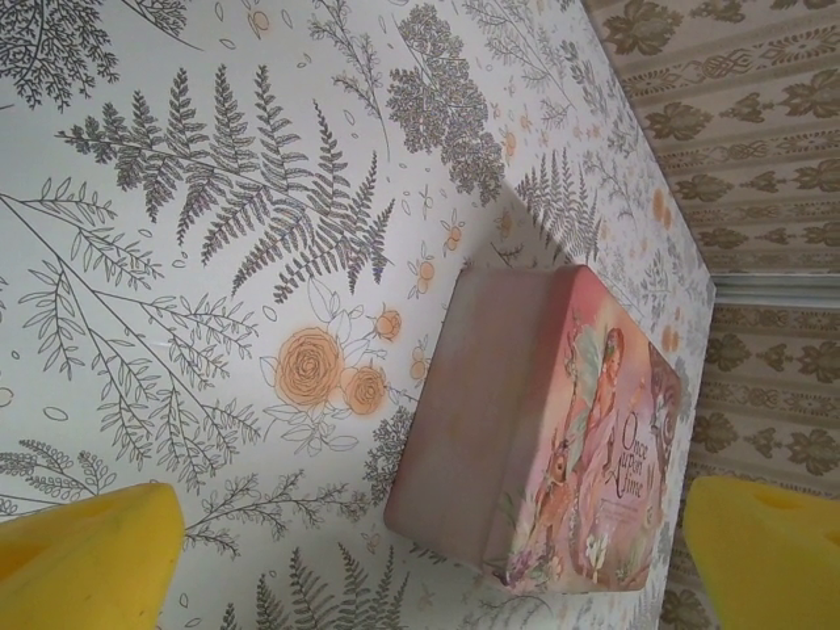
Is the pink tin at (525, 420) on the left or right of the gripper as seen in the photo? right
Is the pink tin at (525, 420) beyond where the jaws end up after a 6 centimetres advance along their pointing direction? Answer yes or no. yes
